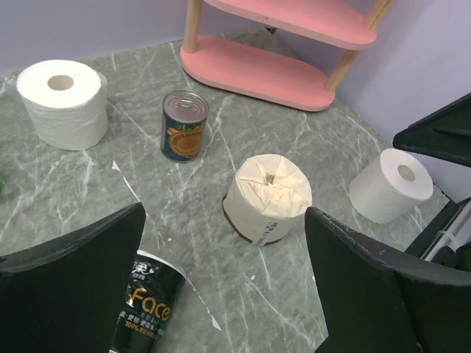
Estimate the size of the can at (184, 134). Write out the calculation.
True size ≈ 12.3 cm
Edges: (183, 162), (186, 91)
Apparent size = √((186 - 183)² + (162 - 91)²) = 71 px
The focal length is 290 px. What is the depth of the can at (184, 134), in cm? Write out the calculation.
Depth = focal length · true size / apparent size = 290 · 12.3 / 71 = 50.2 cm
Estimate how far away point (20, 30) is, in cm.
51.4
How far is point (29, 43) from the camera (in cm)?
53.9
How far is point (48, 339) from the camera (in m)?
0.077
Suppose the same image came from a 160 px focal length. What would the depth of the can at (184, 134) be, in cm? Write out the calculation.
Depth = focal length · true size / apparent size = 160 · 12.3 / 71 = 27.7 cm
